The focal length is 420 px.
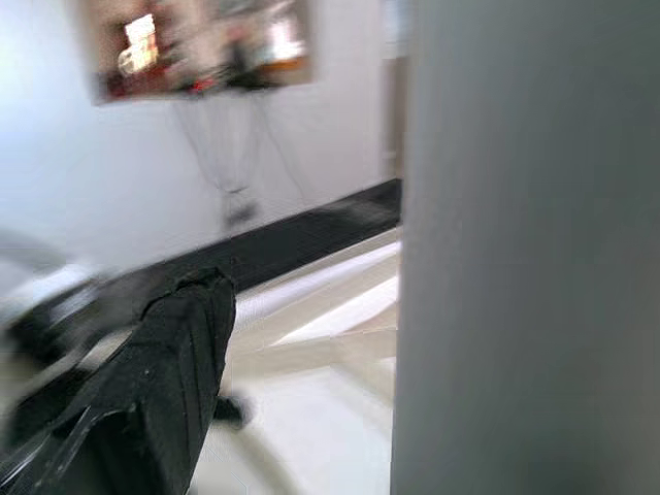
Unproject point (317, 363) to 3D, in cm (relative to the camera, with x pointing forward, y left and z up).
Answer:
(40.2, 1.3, -11.3)

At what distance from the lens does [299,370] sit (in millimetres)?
392

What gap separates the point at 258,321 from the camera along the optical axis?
0.42 metres

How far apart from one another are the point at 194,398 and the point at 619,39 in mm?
96

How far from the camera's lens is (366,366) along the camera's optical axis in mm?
399

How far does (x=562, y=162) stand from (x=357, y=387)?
330 mm

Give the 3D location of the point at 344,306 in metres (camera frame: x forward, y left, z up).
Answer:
(0.456, -0.016, -0.065)

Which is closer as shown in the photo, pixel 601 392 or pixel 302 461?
pixel 601 392

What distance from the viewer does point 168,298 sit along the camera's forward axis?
0.289 ft

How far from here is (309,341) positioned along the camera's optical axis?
41.5 centimetres

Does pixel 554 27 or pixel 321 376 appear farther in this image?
pixel 321 376

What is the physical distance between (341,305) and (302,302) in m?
0.04

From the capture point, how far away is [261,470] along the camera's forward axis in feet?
0.97

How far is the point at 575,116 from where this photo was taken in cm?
7.3

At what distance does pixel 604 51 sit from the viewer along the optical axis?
0.227ft

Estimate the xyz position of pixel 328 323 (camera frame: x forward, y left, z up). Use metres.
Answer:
(0.436, 0.002, -0.080)

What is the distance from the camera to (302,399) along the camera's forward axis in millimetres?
359

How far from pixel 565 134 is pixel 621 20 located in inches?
0.76

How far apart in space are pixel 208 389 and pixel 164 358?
0.02 metres

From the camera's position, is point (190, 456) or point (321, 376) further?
point (321, 376)

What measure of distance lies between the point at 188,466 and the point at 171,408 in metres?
0.01
